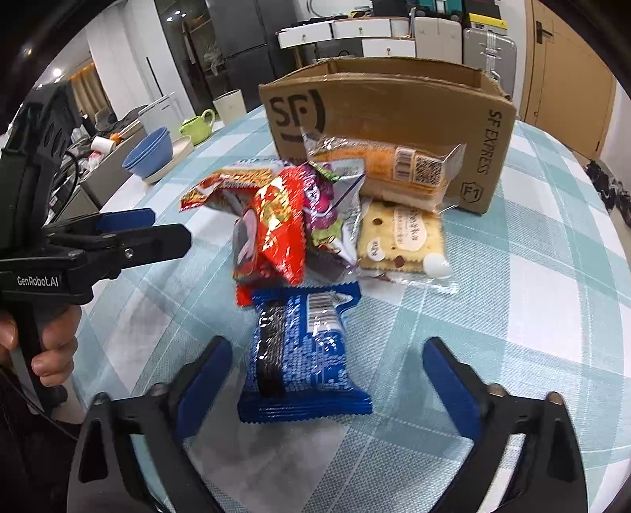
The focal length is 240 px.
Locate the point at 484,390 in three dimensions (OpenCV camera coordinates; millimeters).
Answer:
(53, 39, 62)

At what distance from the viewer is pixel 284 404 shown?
92 mm

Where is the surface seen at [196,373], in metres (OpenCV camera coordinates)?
(-0.049, 0.037, 0.075)

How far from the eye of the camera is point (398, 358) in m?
0.122

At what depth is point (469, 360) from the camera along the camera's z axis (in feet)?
0.369

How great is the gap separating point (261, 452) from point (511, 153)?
15.75 inches

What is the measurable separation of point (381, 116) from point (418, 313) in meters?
0.131

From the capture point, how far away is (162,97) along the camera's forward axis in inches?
21.28

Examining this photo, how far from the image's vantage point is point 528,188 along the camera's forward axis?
0.182 m

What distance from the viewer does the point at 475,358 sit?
11.2 centimetres

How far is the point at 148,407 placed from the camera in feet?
0.169

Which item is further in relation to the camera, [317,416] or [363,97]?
[363,97]

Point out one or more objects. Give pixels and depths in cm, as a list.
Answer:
- blue Oreo pack (304, 351): 9.9 cm
- tabletop (532, 316): 11.6 cm
- SF cardboard box (394, 103): 12.4 cm

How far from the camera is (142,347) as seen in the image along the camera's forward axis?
5.79 inches

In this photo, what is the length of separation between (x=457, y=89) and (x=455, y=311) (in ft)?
0.443

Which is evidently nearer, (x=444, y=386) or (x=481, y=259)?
(x=444, y=386)

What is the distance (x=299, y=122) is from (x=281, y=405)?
19.6 cm

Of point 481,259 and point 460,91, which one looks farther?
point 481,259
